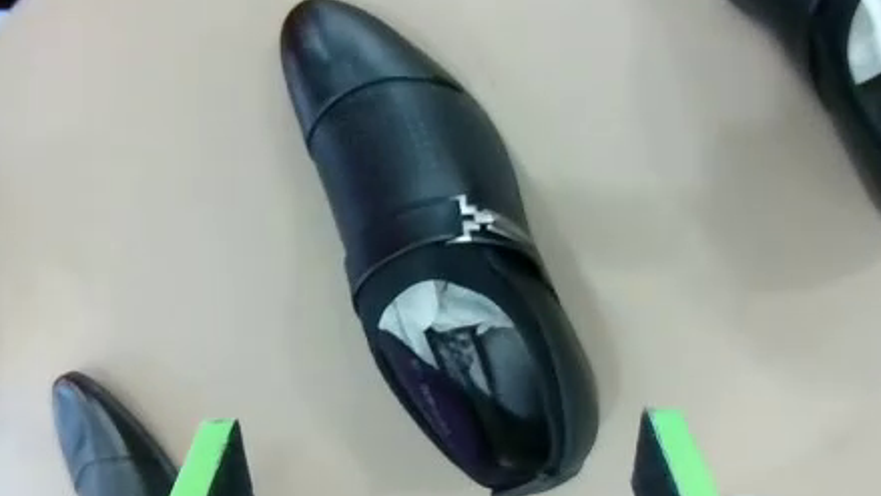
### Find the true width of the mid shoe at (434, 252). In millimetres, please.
Looks like 87 mm.

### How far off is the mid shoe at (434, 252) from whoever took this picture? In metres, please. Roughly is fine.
The depth is 0.30 m.

